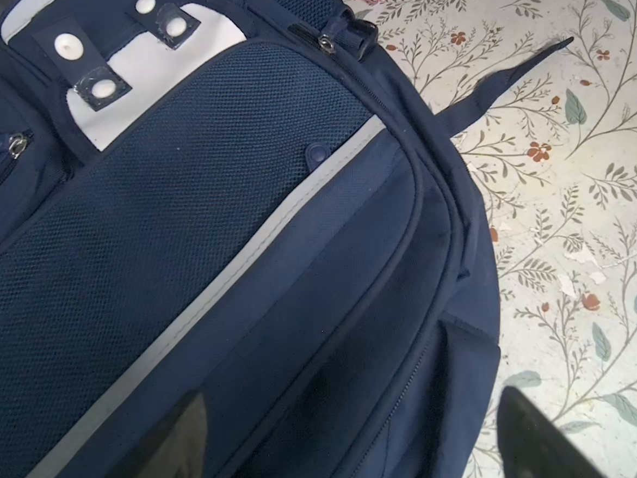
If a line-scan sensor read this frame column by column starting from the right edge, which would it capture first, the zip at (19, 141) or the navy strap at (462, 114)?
the navy strap
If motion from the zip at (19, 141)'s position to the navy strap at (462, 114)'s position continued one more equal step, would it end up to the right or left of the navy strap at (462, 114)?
right
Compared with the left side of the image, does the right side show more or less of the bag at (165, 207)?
less
